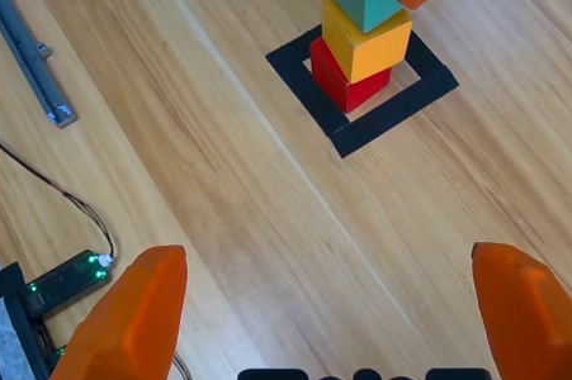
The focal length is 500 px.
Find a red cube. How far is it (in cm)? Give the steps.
Pixel: (344, 84)
Opposite edges: (311, 65), (376, 94)
Apparent span = √((376 - 311)² + (94 - 65)²) = 71 px
True span ≈ 5.0 cm
Depth = focal length · true span / apparent span = 500 · 5.0 / 71 = 35.2 cm
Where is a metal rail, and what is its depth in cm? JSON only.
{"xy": [6, 27], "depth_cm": 37.5}
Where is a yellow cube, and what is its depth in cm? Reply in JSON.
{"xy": [367, 39], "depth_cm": 28.0}
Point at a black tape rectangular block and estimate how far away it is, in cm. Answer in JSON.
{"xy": [381, 120], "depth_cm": 35.4}
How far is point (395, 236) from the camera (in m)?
0.33
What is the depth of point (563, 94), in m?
0.35
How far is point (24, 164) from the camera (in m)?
0.36
